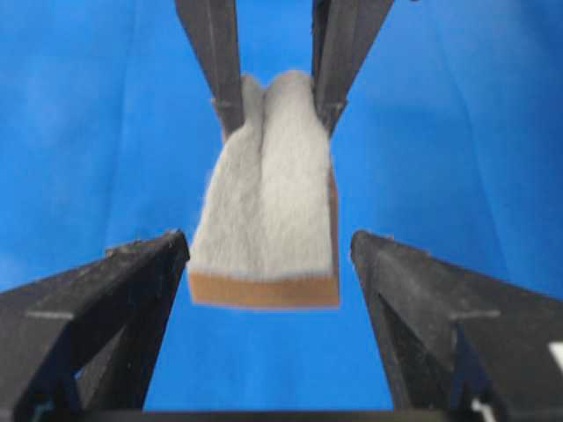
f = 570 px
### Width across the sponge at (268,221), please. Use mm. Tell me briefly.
In reality, the sponge at (268,221) is 50 millimeters wide.

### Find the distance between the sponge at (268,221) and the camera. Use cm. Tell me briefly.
From where the picture was taken, the sponge at (268,221) is about 22.4 centimeters away.

